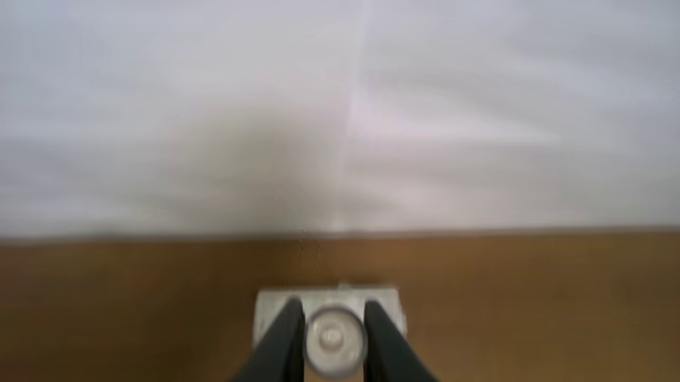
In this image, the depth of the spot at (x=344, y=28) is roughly 30.6 centimeters.
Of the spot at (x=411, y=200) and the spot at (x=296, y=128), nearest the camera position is the spot at (x=296, y=128).
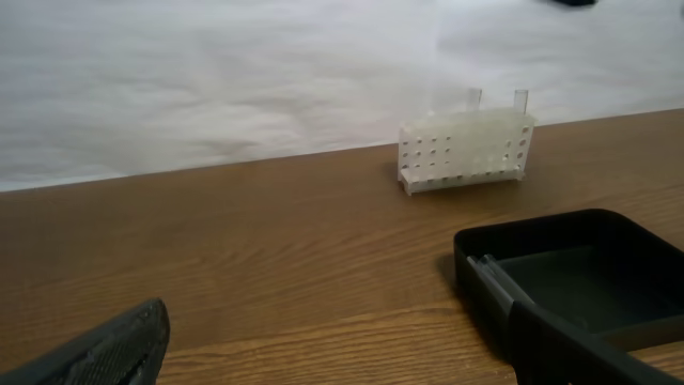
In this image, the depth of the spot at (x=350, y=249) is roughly 39.5 centimeters.
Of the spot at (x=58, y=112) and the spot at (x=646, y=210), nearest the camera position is the spot at (x=646, y=210).
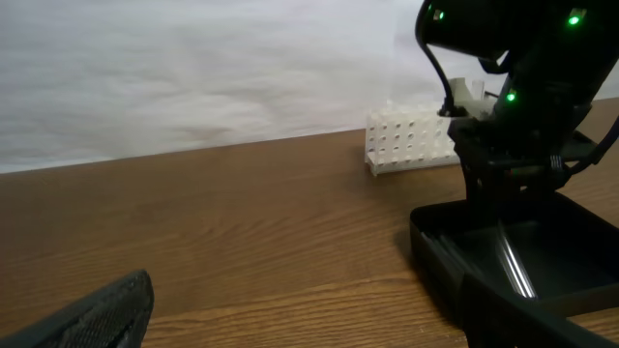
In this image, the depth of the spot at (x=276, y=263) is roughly 34.3 centimeters.
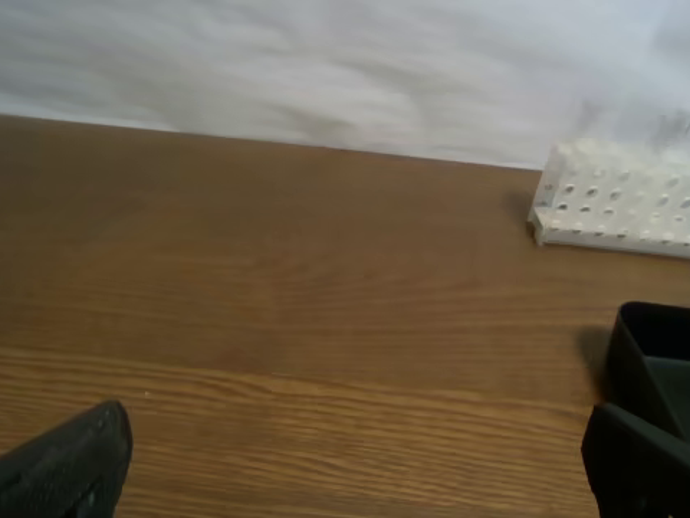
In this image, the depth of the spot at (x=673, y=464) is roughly 7.1 centimeters.
